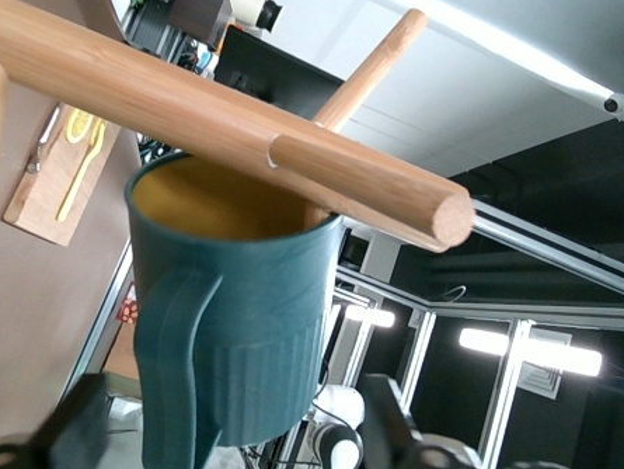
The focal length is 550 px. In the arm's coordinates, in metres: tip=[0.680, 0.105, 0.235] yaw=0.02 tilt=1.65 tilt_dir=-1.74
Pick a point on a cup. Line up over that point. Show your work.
Cup: at (232, 280)
Going straight down, the gripper lands at: (200, 381)
Offset right in the picture ~ 0.031 m
Offset up in the picture ~ -0.009 m, after correcting for the viewing angle (in raw pixels, the point is above the landing spot)
Picture right, in the arm's axes = (cos(yaw), sin(yaw)) = (cos(0.02), sin(0.02)) = (1.000, 0.020)
Picture up, in the arm's axes = (-sin(yaw), cos(yaw)) = (-0.020, 1.000)
Move = offset right * picture right + offset up * picture up = 0.031 * (1.000, 0.020) + (-0.009) * (-0.020, 1.000) = (0.031, -0.008) m
New position = tip + move = (0.680, 0.105) + (0.031, -0.008) = (0.711, 0.097) m
Distance to move = sqrt(0.031**2 + (-0.008)**2) = 0.032 m
Lined up before moving (within 0.02 m)? 0.032 >= 0.02, so no
